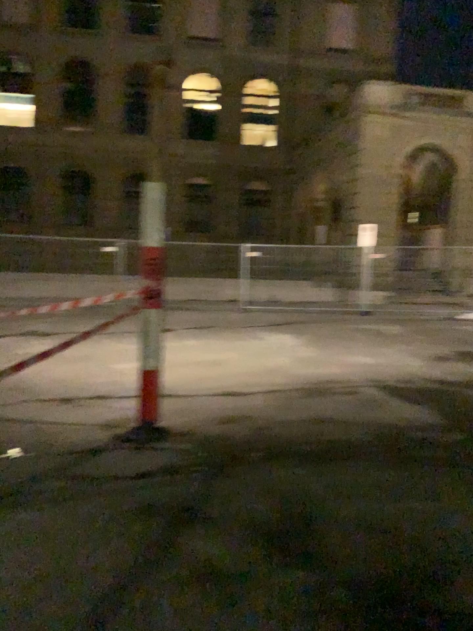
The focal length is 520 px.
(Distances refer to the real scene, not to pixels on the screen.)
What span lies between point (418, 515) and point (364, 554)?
56 centimetres

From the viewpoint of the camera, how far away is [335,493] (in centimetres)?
313

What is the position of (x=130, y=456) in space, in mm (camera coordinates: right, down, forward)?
(-738, 1036, 3691)

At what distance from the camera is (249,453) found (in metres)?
3.80

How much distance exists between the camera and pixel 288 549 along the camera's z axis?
2.51 metres

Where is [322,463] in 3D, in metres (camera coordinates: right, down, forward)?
(0.60, 1.06, 3.61)

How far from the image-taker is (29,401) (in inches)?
190

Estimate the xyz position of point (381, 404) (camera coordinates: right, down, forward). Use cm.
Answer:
(138, 90, 496)

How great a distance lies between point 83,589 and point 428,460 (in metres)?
2.49

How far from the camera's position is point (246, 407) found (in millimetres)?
4957

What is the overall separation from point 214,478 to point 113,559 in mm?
1019

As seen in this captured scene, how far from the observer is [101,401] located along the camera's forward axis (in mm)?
4965

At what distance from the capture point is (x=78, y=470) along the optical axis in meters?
3.41

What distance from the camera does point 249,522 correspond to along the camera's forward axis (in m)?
2.77

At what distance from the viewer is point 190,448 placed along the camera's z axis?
3.88 m

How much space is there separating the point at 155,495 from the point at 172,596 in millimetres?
944

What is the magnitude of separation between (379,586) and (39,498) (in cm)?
191
